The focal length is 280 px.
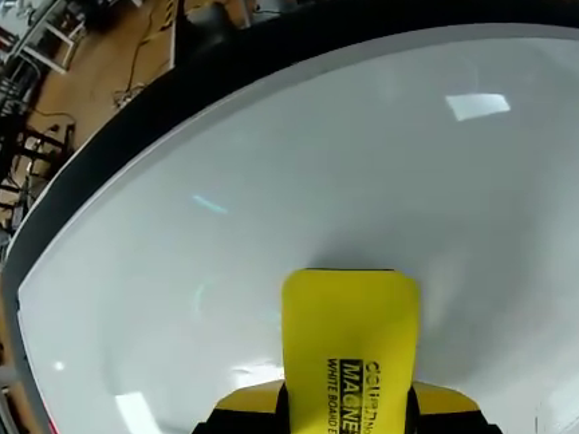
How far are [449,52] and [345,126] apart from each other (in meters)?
0.08

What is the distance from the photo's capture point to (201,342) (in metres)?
0.13

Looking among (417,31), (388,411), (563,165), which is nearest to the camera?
(388,411)

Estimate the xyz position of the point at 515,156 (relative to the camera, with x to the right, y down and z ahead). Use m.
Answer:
(0.110, -0.037, 0.107)

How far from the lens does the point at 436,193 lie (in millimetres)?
115

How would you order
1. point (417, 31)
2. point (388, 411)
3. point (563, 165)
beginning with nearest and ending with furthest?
point (388, 411) → point (563, 165) → point (417, 31)

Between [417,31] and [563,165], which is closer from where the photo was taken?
[563,165]

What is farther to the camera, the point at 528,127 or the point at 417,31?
the point at 417,31

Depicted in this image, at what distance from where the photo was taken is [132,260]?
0.16 m

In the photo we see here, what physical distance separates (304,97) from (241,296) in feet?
0.35

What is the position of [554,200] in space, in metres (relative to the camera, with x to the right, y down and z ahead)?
(0.132, -0.016, 0.097)

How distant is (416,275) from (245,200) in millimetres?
87

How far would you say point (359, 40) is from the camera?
0.464 feet

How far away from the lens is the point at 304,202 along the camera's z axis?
5.15 inches

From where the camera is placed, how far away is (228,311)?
0.13 meters

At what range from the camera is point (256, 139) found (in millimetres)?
144

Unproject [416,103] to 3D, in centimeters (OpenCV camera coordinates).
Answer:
(6.0, -6.0, 12.6)

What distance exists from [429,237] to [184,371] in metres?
0.15

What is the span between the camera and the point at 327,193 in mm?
129

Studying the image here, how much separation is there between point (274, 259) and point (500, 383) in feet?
0.42

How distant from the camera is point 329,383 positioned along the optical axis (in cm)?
8.3

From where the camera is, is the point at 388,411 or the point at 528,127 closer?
the point at 388,411
